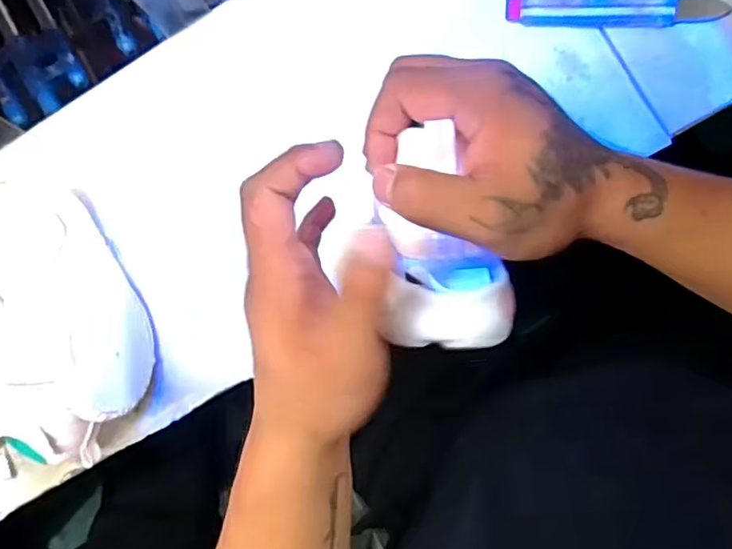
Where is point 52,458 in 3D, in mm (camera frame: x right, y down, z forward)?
(-253, 149, 529)

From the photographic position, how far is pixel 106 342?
1.647ft

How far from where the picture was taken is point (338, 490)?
321 millimetres

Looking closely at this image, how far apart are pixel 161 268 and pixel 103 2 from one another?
27.0 centimetres

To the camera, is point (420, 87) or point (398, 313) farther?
point (398, 313)

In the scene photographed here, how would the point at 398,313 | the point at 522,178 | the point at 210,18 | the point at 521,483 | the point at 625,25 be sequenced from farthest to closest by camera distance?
the point at 210,18 → the point at 625,25 → the point at 521,483 → the point at 398,313 → the point at 522,178

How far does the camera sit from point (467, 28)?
445 mm

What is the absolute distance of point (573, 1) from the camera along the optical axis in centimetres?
41.0

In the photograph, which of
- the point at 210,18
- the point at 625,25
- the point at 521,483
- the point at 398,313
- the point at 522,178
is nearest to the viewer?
the point at 522,178

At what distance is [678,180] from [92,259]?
471 millimetres

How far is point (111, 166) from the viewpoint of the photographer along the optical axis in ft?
1.775

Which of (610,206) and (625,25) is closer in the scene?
(610,206)

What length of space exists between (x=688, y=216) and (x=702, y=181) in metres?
0.020

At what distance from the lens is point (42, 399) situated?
505 mm

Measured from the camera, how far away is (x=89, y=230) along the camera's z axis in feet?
1.754

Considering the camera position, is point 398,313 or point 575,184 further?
point 398,313

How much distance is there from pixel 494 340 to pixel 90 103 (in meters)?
0.442

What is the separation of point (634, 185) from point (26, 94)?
1.977ft

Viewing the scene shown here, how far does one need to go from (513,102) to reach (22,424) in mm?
493

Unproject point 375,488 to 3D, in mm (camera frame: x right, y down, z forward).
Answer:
(16, 225, 635)

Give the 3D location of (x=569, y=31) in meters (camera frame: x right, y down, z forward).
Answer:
(0.160, -0.191, 0.417)

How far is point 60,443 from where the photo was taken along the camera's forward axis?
0.517 metres

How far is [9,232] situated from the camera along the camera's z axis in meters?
0.557
